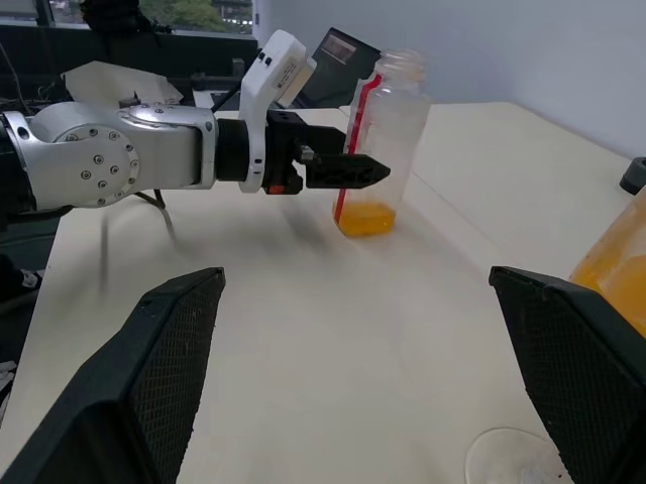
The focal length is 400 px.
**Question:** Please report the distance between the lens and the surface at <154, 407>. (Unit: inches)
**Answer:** 2.5 in.

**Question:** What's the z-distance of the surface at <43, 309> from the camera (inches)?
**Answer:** 10.8 in.

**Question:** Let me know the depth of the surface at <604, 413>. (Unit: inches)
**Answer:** 2.5 in.

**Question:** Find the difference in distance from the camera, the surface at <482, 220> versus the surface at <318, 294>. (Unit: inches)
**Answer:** 4.4 in.

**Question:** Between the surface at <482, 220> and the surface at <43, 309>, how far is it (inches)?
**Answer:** 15.7 in.

